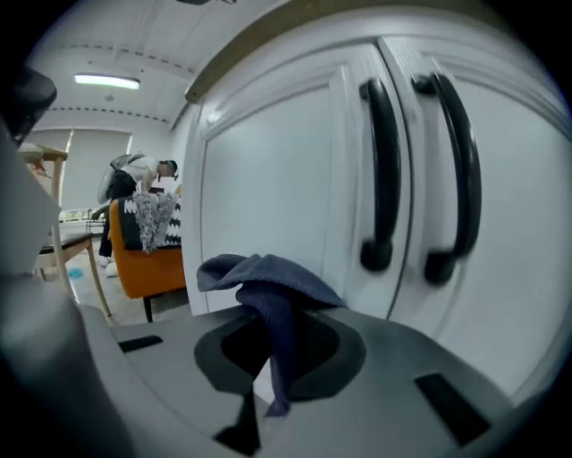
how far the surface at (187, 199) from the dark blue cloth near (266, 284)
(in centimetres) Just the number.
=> 21.8
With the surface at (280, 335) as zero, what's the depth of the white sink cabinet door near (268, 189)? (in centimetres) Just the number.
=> 3.4
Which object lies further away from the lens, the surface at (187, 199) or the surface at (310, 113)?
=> surface at (187, 199)
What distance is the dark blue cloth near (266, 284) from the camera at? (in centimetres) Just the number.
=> 9.2
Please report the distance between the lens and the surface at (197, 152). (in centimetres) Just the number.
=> 17.8
